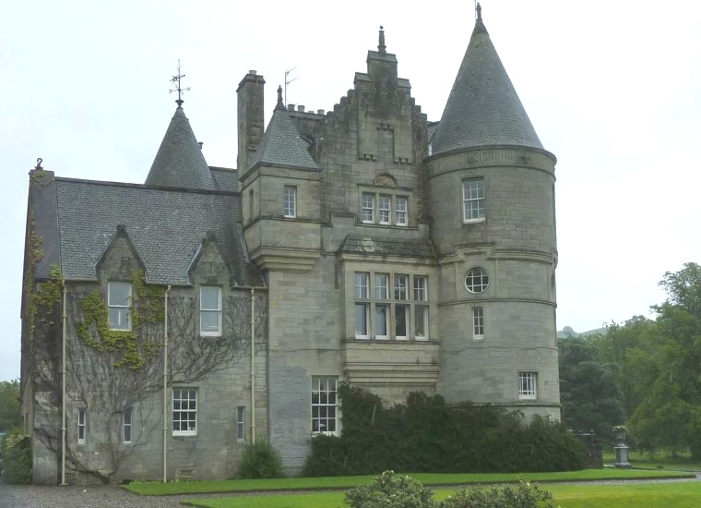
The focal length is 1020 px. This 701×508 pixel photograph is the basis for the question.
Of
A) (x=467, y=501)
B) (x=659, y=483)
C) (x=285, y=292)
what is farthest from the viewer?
(x=285, y=292)

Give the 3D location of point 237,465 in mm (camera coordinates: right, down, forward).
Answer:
(-3750, 7025, 33750)

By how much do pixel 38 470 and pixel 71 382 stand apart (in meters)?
2.81

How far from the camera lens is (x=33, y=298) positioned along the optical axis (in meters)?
32.0

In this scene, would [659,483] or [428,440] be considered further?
[428,440]

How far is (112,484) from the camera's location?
31453 millimetres

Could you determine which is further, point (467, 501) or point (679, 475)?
point (679, 475)

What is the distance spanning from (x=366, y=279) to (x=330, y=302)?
5.43 feet

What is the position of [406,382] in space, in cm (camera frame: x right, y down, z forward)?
(201, 463, 3659)

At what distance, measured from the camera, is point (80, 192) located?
34.9 metres

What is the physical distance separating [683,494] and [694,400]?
33509 mm

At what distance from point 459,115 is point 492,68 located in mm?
2491

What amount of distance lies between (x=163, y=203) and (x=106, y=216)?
2.24 metres

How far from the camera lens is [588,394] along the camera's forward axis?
69062 mm

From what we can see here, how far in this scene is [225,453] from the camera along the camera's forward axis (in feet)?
110

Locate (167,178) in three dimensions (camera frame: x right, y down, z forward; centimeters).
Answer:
(-775, -318, 4303)

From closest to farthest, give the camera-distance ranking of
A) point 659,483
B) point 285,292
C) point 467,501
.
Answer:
point 467,501 < point 659,483 < point 285,292

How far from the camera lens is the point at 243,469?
110 feet

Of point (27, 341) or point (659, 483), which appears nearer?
point (659, 483)

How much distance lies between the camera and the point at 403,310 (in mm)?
37250

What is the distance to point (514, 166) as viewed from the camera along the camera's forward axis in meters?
37.2

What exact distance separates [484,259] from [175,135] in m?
15.8

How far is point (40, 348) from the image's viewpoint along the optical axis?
31562 millimetres
